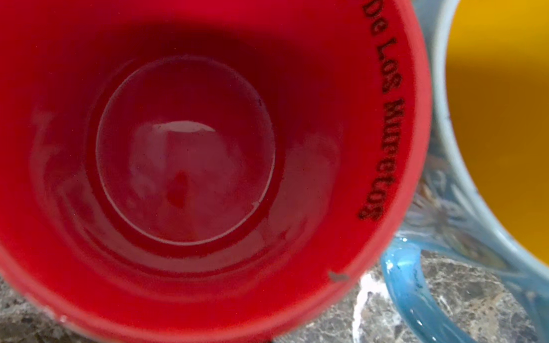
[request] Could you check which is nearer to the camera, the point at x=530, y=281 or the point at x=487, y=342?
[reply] Closer: the point at x=530, y=281
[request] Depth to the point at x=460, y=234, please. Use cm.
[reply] 9.6 cm.
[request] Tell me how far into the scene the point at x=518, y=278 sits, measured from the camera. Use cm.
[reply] Roughly 10.0 cm.
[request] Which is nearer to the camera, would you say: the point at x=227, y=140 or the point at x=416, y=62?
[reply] It's the point at x=416, y=62.
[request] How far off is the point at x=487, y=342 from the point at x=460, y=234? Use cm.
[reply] The distance is about 16.1 cm.
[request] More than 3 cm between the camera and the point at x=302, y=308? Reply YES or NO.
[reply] YES.
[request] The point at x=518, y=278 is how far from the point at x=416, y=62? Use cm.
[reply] Straight line: 5.9 cm.
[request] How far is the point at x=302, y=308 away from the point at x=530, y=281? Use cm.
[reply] The distance is about 6.2 cm.
